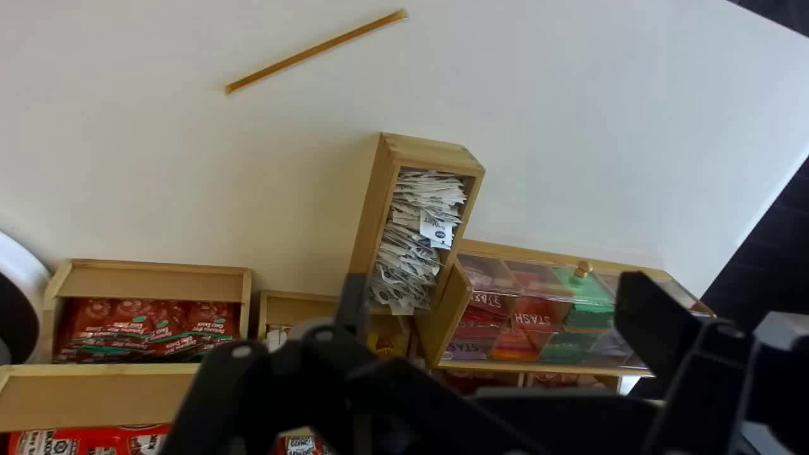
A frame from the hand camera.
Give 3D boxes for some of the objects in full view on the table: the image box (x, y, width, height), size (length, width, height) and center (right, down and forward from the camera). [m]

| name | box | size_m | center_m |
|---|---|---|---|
| wooden box | [349, 133, 136, 170] | [0.150, 0.092, 0.058] | [0.005, -0.015, 0.466] |

